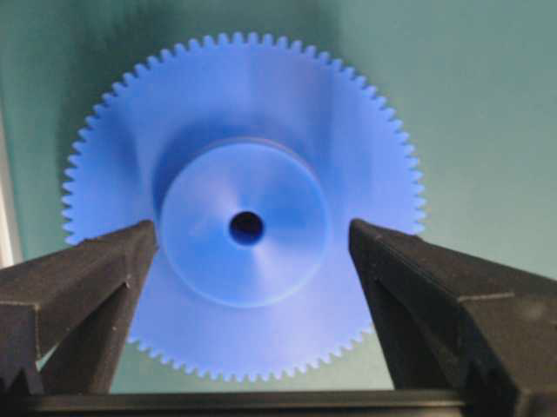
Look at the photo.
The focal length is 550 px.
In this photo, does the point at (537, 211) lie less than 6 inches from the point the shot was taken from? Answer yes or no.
No

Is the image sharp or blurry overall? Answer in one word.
Blurry

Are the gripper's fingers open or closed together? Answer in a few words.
open, spread apart

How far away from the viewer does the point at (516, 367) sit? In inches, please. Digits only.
3.3

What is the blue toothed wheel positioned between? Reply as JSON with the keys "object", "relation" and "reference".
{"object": "blue toothed wheel", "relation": "between", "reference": "dark gripper fingers"}

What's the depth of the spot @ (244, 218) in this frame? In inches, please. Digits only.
8.1

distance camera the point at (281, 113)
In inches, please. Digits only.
7.9

